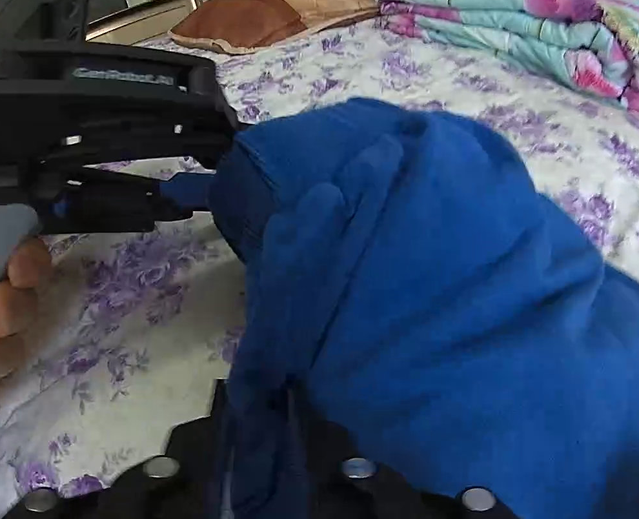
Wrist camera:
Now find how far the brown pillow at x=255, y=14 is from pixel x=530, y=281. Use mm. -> 612 mm
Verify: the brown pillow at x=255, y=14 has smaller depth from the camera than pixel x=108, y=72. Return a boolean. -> false
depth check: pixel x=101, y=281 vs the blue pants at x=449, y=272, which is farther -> pixel x=101, y=281
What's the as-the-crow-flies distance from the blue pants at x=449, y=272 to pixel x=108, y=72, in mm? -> 112 mm
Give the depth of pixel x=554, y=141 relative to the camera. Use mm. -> 237 mm
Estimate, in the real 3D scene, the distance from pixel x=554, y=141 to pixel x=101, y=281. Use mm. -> 298 mm
